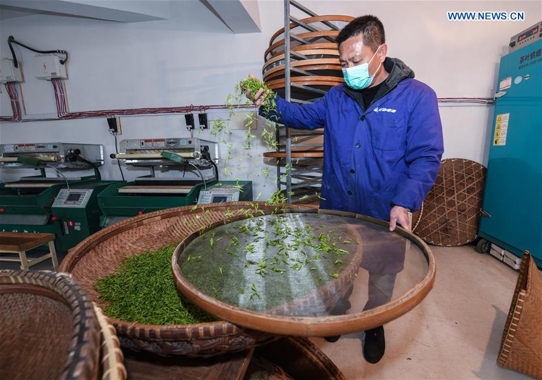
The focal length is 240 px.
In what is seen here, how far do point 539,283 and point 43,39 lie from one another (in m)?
6.11

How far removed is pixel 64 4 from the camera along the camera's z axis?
273 centimetres

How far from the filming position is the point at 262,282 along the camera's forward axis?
0.75 meters

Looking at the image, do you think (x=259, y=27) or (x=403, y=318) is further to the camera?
(x=259, y=27)

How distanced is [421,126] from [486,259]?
241cm

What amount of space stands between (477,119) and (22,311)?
13.5ft

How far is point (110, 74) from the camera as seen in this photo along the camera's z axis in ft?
11.4

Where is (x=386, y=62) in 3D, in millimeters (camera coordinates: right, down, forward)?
(754, -830, 1575)

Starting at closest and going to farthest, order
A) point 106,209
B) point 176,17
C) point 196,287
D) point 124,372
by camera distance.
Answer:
point 124,372
point 196,287
point 106,209
point 176,17

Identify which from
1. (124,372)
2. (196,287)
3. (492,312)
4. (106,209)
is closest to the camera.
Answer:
(124,372)

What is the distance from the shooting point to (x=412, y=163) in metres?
1.36

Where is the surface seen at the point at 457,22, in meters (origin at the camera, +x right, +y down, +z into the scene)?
(2.20, -1.99, 2.86)

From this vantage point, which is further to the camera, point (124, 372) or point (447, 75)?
point (447, 75)

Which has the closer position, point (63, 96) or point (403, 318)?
point (403, 318)

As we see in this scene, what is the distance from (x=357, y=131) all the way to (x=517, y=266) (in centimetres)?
245

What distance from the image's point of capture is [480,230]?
294cm

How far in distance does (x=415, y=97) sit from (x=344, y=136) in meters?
0.45

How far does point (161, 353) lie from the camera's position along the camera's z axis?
64cm

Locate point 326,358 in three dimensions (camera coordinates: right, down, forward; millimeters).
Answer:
(243, 740, 1062)

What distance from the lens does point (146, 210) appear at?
8.24 feet

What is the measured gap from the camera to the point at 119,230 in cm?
122

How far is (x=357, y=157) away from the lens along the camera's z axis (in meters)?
1.57

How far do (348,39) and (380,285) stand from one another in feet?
4.74
